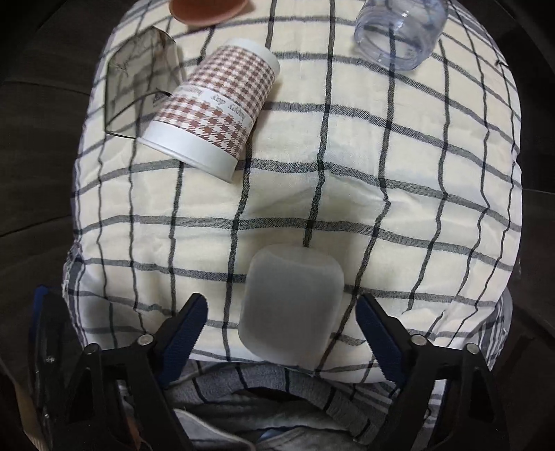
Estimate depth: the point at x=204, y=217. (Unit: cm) 17.2 centimeters or so.
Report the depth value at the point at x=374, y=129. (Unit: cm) It's 14.3 centimeters away.
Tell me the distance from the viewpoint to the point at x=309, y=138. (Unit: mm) Approximately 150 millimeters.
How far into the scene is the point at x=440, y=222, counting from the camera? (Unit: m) I'd estimate 0.151 meters.
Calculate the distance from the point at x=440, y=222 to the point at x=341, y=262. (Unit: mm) It comes to 101 millimeters.
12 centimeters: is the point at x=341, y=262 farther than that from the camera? yes
